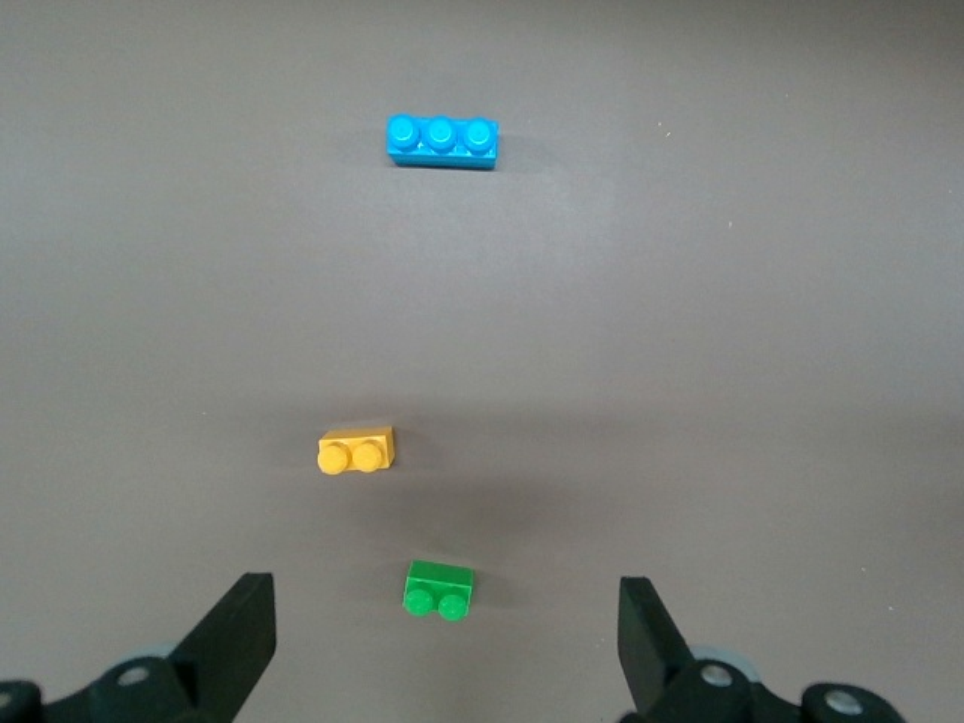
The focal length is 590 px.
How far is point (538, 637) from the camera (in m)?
0.601
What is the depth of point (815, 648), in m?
0.608
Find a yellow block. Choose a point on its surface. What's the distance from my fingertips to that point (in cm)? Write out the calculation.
Where the fingertips would meet: at (450, 588), depth ~ 16.4 cm
Yellow block: at (347, 451), depth ~ 52.8 cm
Ahead = object depth - fingertip depth = 52.8 - 16.4 = 36.4 cm
Right of the fingertips ~ -11.6 cm
Down from the fingertips ~ 1.3 cm
Total distance = sqrt(ahead**2 + right**2 + down**2) = sqrt(36.4**2 + (-11.6)**2 + 1.3**2) = 38.2 cm
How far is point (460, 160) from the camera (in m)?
0.513
